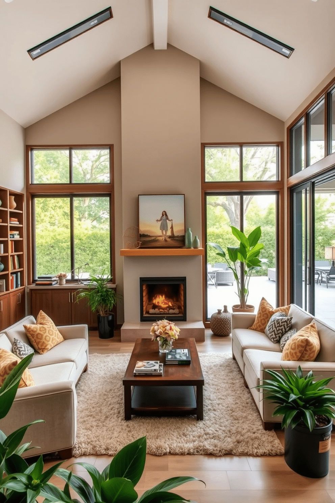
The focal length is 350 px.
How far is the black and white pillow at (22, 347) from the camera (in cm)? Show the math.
Opposite edges: (13, 340), (33, 352)
True size: about 22.3 cm
Size in the image = sqrt((33 - 13)^2 + (352 - 340)^2) = 23 px
Distance from the camera = focal length * true size / size in the image = 350 * 22.3 / 23 = 339.3 cm
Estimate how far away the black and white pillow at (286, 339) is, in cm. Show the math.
Opposite edges: (296, 328), (280, 348)
True size: about 26.7 cm
Size in the image = sqrt((296 - 280)^2 + (348 - 328)^2) = 26 px
Distance from the camera = focal length * true size / size in the image = 350 * 26.7 / 26 = 359.4 cm
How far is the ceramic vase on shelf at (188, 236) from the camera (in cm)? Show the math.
Opposite edges: (188, 227), (188, 248)
True size: about 34.1 cm
Size in the image = 248 - 227 = 21 px
Distance from the camera = focal length * true size / size in the image = 350 * 34.1 / 21 = 568.3 cm
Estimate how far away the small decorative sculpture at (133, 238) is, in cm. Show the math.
Opposite edges: (132, 226), (132, 248)
True size: about 38.6 cm
Size in the image = 248 - 226 = 22 px
Distance from the camera = focal length * true size / size in the image = 350 * 38.6 / 22 = 614.1 cm
